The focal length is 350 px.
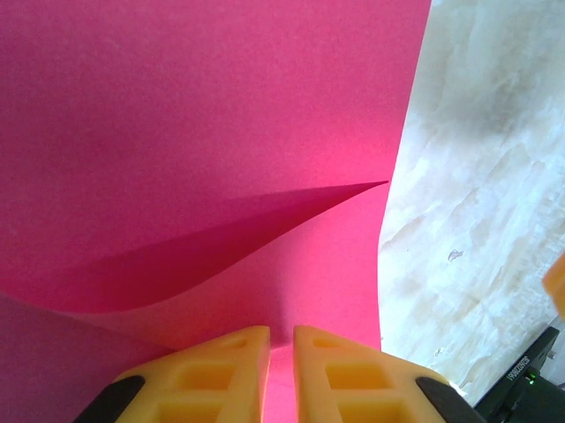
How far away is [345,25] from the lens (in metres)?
0.070

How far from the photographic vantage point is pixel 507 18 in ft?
0.342

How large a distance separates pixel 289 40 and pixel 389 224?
0.066 meters

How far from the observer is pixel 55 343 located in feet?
0.194

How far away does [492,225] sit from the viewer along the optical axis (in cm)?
16.3

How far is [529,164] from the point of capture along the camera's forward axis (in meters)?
0.163

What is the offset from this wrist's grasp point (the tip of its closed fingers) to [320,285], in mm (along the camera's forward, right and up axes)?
(3, 11, 14)

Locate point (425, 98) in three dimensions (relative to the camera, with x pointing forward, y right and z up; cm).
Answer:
(9.5, 4.1, 3.2)

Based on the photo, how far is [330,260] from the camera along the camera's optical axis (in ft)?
0.315

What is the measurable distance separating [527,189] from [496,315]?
0.102m

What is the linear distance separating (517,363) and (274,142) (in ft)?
1.319

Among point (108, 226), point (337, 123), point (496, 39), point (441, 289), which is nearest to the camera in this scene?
point (108, 226)

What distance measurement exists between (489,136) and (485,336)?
0.170 metres

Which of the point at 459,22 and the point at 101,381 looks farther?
the point at 459,22

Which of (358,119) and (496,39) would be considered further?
(496,39)

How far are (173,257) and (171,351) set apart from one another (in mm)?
23

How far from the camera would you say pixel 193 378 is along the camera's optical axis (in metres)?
0.071

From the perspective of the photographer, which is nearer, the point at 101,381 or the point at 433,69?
the point at 101,381

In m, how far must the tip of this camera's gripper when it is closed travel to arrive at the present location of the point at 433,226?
0.073

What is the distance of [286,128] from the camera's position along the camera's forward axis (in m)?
0.071

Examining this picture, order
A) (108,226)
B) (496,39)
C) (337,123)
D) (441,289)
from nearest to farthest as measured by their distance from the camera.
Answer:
1. (108,226)
2. (337,123)
3. (496,39)
4. (441,289)

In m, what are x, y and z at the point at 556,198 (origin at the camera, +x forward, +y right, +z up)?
(0.213, 0.174, 0.010)

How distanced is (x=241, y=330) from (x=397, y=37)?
7.9cm

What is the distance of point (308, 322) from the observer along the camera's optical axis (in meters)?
0.100

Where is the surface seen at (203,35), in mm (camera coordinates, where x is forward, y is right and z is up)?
(55, -12, 28)

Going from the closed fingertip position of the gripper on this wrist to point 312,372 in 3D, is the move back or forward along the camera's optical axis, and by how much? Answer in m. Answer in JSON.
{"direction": "back", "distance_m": 0.028}

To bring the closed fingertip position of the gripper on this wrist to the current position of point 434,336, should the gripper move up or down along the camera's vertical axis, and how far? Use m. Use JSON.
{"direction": "down", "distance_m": 0.027}
